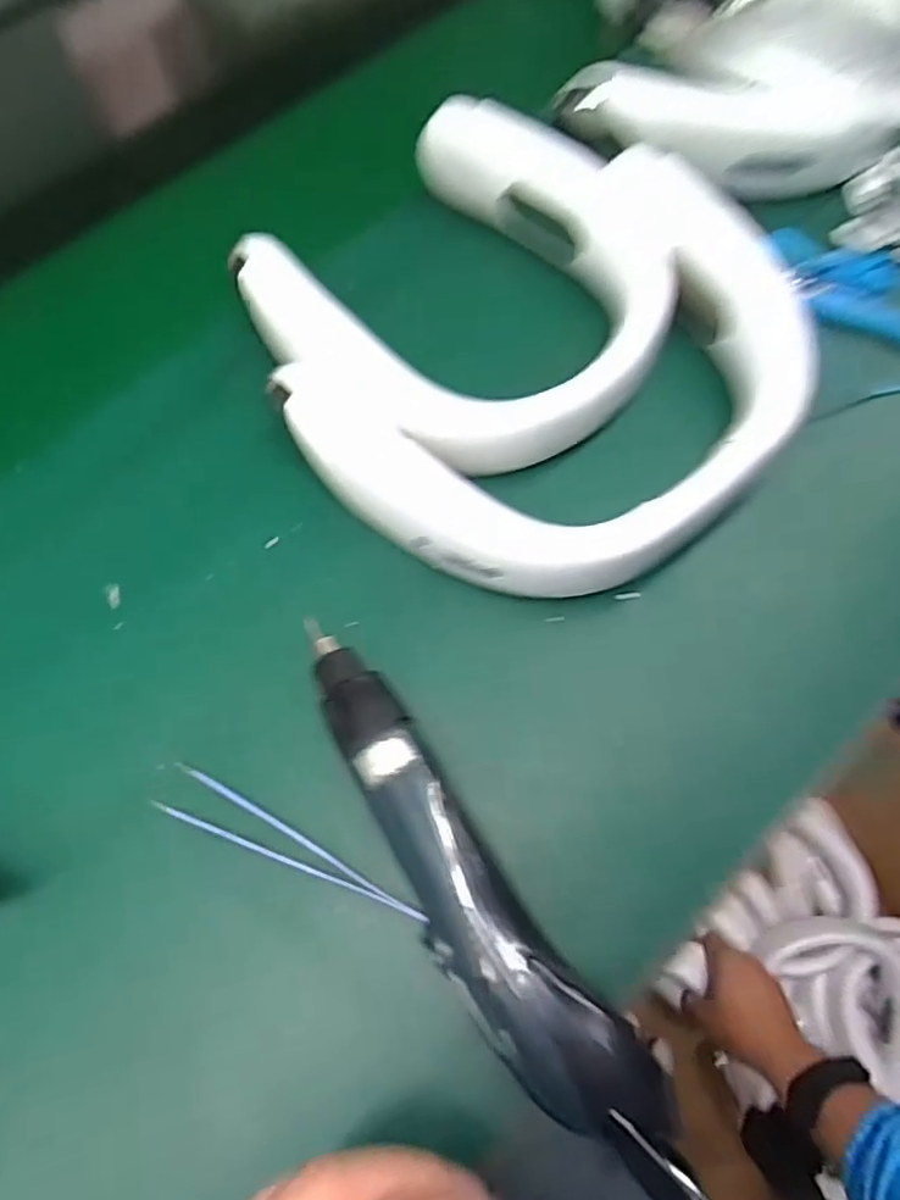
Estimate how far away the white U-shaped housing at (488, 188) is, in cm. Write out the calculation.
Endpoints: (280, 365), (592, 154)
Actual size ≈ 19.7 cm
Size in the image = sqrt((592 - 280)^2 + (365 - 154)^2) = 377 px
Focal length ≈ 760 px
Distance from the camera = focal length * actual size / size in the image = 760 * 19.7 / 377 = 39.7 cm
